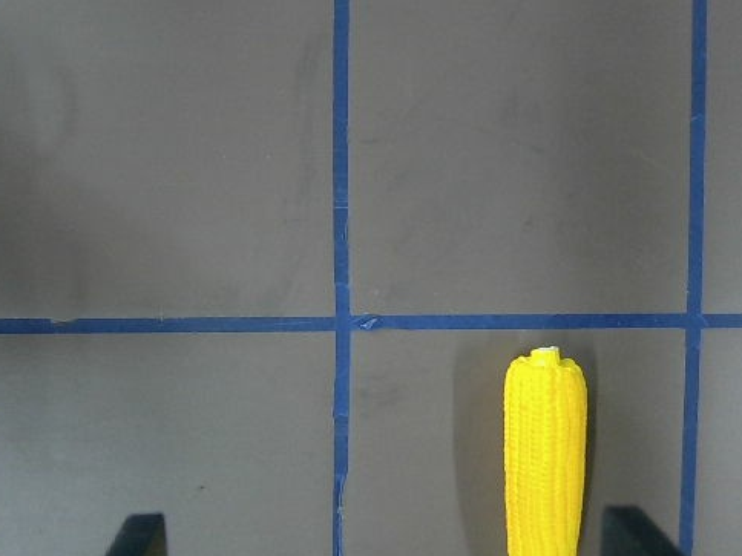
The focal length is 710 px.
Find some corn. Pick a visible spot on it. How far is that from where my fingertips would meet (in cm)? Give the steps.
Where the fingertips would meet: at (379, 526), depth ~ 16.0 cm
Corn: at (543, 383), depth ~ 43.4 cm
Forward = object depth - fingertip depth = 43.4 - 16.0 = 27.4 cm
Right of the fingertips ~ 12.1 cm
Down from the fingertips ~ 1.1 cm
Total distance = sqrt(forward**2 + right**2 + down**2) = sqrt(27.4**2 + 12.1**2 + 1.1**2) = 30.0 cm
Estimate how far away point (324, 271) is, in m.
0.467
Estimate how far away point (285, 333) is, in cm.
46.9
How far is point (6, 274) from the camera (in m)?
0.460
